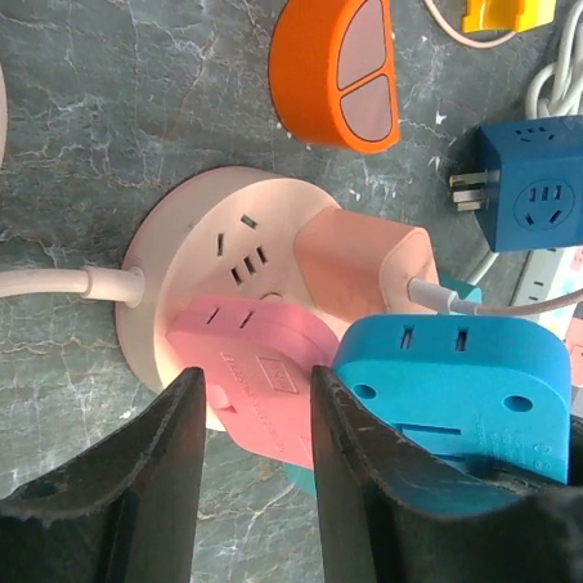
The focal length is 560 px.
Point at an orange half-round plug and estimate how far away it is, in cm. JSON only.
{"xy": [331, 52], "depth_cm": 19.0}
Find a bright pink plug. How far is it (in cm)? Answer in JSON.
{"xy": [255, 341], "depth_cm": 16.0}
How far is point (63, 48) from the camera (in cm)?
16.0
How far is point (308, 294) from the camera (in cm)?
21.6
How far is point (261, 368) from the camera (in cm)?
16.6
